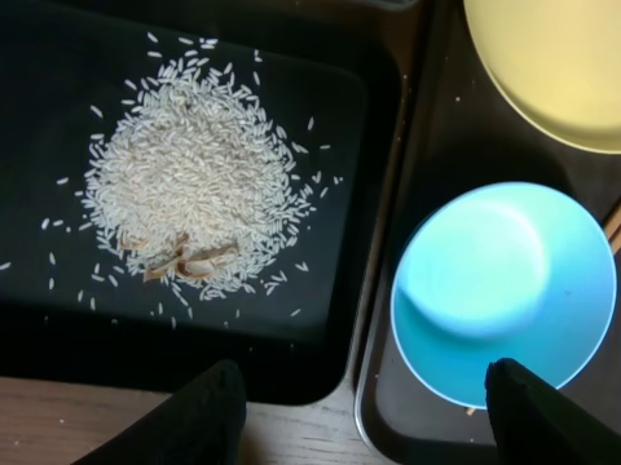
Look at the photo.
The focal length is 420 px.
To grab the blue bowl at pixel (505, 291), do I steer left or right? Format: JSON
Answer:
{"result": "right"}
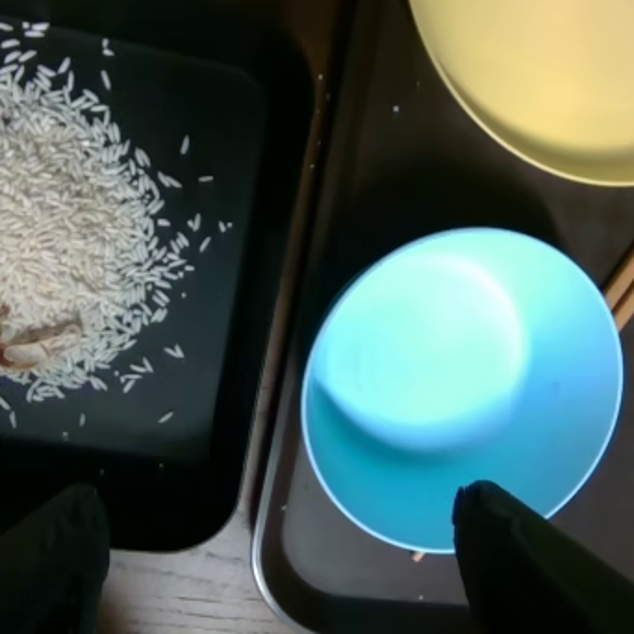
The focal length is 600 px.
To grab the blue bowl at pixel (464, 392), do I steer left or right? Format: JSON
Answer:
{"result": "right"}
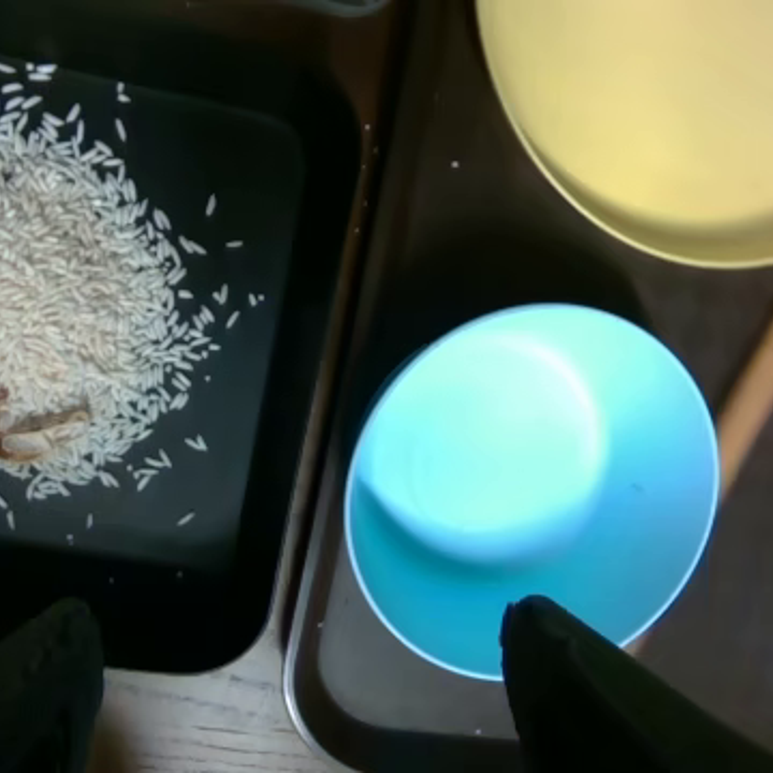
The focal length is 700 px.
To grab the yellow plate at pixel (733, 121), do I steer left or right? Format: JSON
Answer:
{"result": "right"}
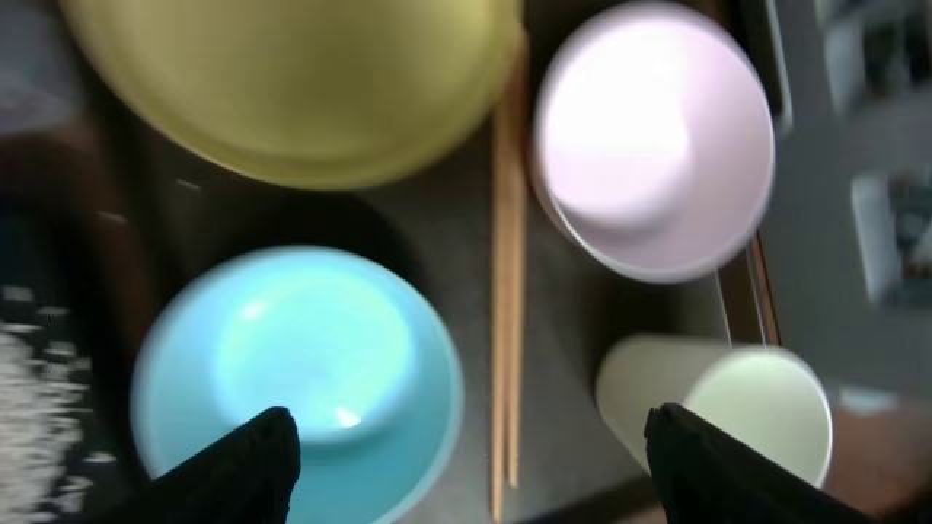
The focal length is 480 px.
To grab the yellow plate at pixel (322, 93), do I steer left or right? Format: JSON
Answer:
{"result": "left"}
